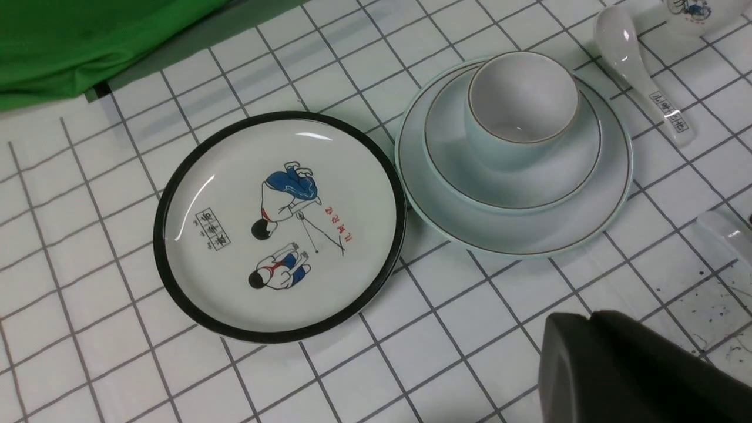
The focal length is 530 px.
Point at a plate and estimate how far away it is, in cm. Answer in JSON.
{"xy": [280, 221], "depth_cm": 41.5}
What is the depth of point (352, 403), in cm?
36.4
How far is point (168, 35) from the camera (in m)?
0.487
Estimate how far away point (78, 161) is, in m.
0.450
